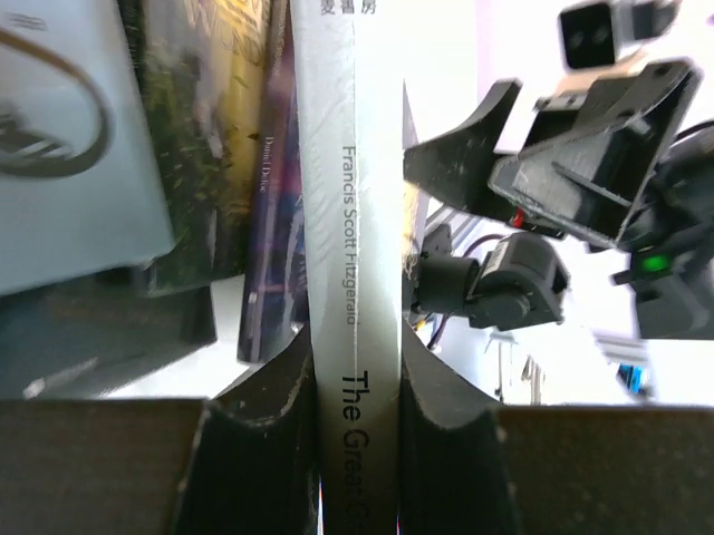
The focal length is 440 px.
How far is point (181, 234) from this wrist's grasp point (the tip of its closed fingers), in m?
0.085

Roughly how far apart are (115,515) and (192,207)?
16.8 centimetres

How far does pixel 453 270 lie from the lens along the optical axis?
433 mm

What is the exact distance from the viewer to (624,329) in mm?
708

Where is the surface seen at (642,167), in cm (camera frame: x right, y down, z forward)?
(14.1, -5.1, 21.8)

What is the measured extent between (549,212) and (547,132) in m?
0.113

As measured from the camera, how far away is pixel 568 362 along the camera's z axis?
0.414 m

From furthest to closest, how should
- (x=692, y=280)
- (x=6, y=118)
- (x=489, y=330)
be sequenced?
(x=489, y=330)
(x=692, y=280)
(x=6, y=118)

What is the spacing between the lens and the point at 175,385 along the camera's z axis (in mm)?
230

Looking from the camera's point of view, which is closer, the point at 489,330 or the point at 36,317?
the point at 36,317

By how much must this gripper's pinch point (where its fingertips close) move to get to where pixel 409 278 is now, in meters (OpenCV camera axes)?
(0.048, -0.010, 0.286)

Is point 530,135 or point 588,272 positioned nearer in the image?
point 530,135

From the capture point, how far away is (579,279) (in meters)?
0.708

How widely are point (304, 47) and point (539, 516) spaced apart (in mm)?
72

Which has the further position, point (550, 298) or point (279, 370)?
point (550, 298)

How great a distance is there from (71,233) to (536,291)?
34.5 centimetres

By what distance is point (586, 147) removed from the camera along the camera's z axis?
8.34 inches

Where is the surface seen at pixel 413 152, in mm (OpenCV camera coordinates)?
(32, -75, 279)

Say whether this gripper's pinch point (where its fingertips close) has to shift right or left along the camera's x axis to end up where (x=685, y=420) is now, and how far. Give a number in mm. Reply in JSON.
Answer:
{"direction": "right", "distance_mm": 26}

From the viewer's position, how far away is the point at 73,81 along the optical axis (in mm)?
127

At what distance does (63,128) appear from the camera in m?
0.124

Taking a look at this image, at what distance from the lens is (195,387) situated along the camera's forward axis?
24.2cm

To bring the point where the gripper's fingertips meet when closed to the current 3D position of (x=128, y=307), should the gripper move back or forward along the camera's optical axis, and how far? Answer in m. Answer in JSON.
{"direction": "forward", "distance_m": 0.033}

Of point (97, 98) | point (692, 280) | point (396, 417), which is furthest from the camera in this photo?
point (692, 280)

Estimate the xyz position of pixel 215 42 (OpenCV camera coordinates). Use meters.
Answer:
(-0.064, -0.098, 0.187)
